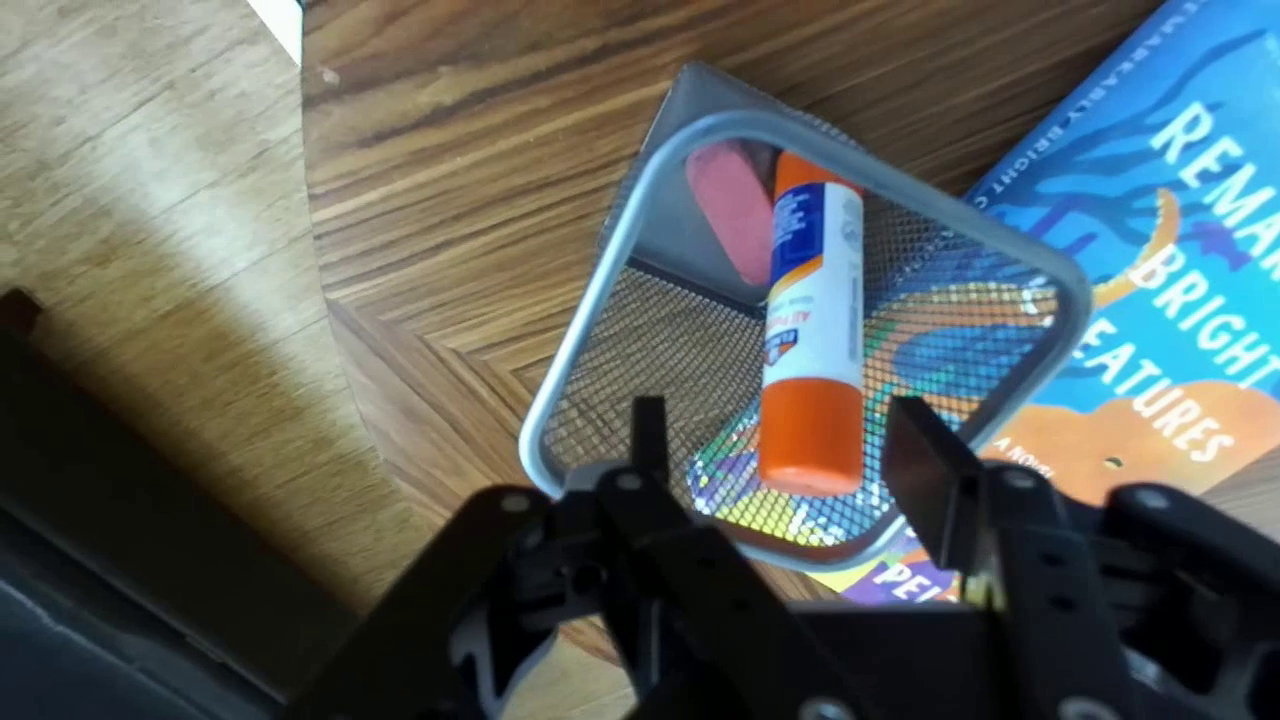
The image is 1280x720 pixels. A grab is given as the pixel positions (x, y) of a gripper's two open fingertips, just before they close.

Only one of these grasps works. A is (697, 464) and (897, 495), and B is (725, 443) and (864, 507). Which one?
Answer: A

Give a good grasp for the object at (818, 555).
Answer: [[800, 438], [808, 521]]

